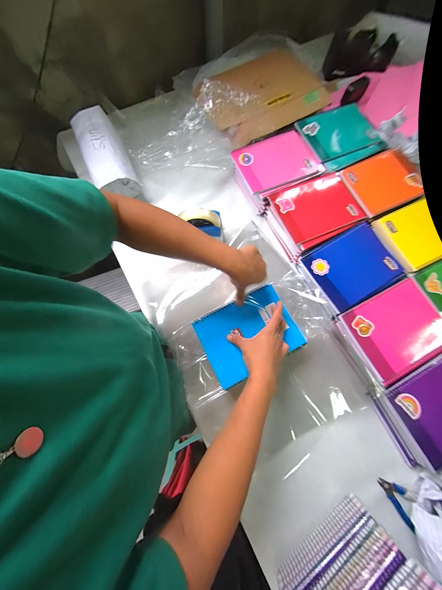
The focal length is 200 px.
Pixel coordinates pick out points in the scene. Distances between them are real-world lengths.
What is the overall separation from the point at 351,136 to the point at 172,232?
0.61 metres

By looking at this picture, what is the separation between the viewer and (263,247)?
1.726ft

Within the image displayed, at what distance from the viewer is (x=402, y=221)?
484 millimetres

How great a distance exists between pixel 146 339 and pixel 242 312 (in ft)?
0.70

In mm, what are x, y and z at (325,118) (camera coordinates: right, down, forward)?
(295, -497, 558)

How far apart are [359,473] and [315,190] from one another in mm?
646

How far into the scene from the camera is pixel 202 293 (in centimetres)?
50.2

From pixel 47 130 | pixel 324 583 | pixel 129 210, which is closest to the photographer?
pixel 129 210

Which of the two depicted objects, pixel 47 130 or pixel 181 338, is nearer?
pixel 181 338

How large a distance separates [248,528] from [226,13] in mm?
1448

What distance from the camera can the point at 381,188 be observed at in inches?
19.96

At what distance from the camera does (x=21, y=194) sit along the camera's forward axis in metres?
0.17

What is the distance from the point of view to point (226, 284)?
1.658ft

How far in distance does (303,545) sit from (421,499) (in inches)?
9.51

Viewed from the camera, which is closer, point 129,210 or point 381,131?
point 129,210

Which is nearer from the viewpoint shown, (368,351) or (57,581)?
(57,581)

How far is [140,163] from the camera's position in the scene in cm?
57.8

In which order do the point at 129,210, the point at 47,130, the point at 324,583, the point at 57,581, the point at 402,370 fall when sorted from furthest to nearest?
the point at 47,130 → the point at 402,370 → the point at 324,583 → the point at 129,210 → the point at 57,581

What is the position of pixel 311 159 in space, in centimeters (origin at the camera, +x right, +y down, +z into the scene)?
(24.2, -36.5, 53.0)

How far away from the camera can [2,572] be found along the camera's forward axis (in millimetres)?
109

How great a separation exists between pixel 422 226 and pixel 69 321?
730mm

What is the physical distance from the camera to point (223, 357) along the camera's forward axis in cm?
40.5

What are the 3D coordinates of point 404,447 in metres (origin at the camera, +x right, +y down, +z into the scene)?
(0.376, 0.311, 0.403)
